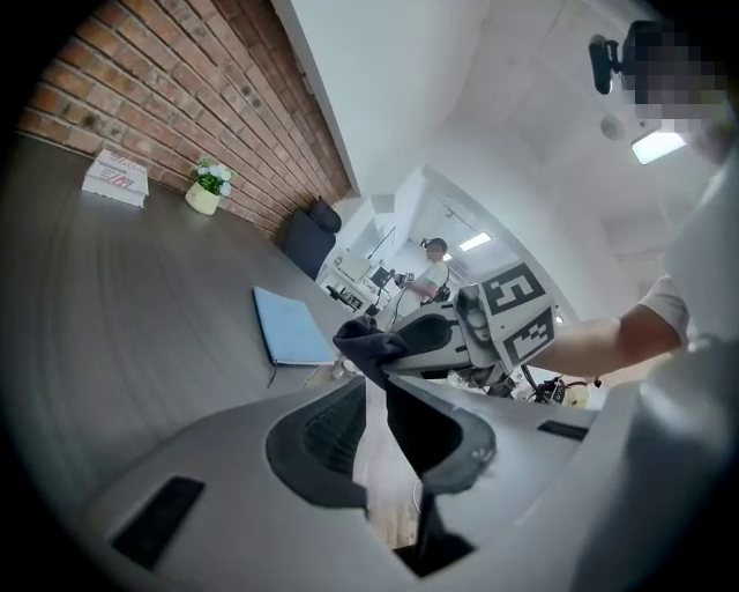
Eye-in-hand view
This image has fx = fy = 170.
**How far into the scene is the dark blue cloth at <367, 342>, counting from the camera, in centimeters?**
18

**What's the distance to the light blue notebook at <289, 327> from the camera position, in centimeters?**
34

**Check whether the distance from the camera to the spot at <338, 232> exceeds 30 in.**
Yes.

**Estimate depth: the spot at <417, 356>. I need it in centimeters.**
18

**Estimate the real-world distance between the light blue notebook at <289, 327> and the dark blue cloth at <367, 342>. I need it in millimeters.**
234

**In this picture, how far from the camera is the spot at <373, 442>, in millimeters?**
1143

